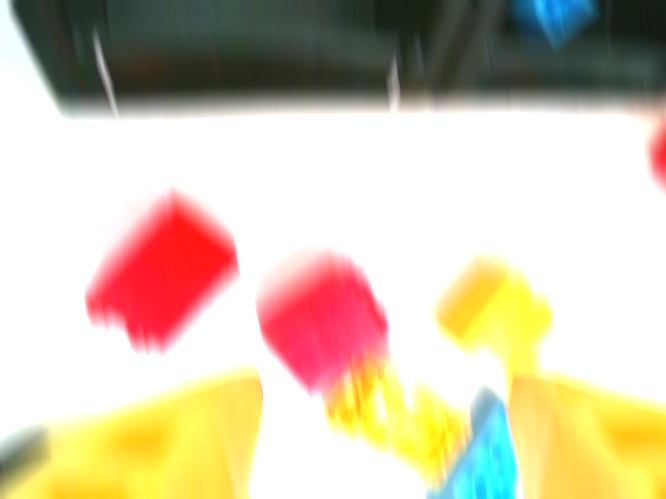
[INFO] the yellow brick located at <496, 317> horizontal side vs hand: right
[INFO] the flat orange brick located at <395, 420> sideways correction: right: 0.006 m
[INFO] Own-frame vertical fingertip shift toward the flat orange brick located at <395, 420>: down
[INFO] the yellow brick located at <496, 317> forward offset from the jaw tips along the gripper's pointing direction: 0.089 m
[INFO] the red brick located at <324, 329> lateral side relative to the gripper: left
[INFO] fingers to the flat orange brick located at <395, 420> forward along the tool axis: 0.073 m
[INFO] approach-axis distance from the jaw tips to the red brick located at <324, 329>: 0.068 m
